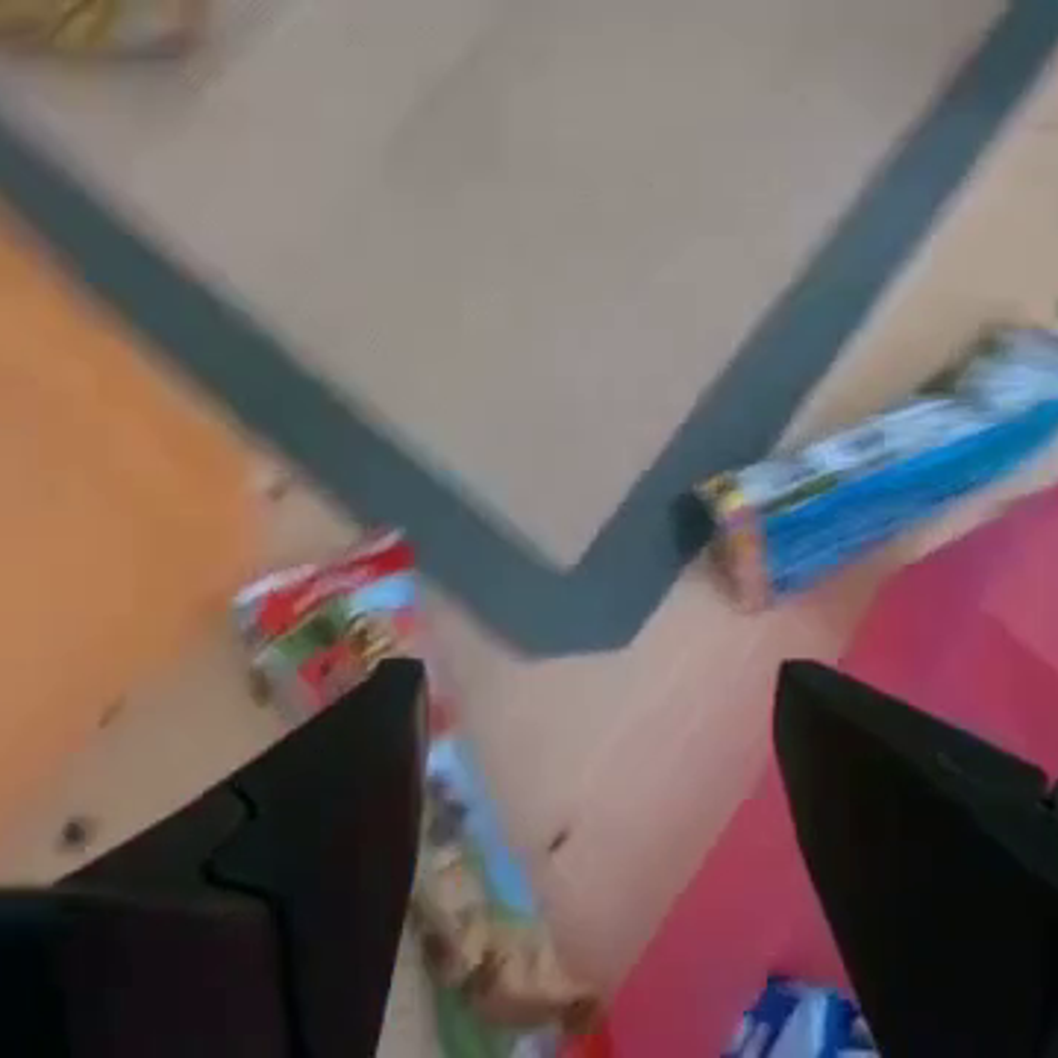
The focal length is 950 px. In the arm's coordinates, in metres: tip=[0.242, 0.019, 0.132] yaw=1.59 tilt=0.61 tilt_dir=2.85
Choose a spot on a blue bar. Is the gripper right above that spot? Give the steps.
Blue bar: pixel (906, 456)
Going straight down, the gripper lands at: (439, 722)
Offset right in the picture ≈ 0.120 m
Offset up in the picture ≈ 0.070 m
Picture right, in the arm's axes = (cos(yaw), sin(yaw)) = (cos(1.59), sin(1.59)) = (-0.019, 1.000)
Picture up, in the arm's axes = (-sin(yaw), cos(yaw)) = (-1.000, -0.019)
Move = offset right × picture right + offset up × picture up = 0.120 × (-0.019, 1.000) + 0.070 × (-1.000, -0.019) = (-0.072, 0.119) m
New position = tip + move = (0.242, 0.019) + (-0.072, 0.119) = (0.170, 0.138) m
Length of the move = √((-0.072)² + 0.119²) = 0.139 m
Lined up (within 0.02 m)? 0.139 ≥ 0.02, so no
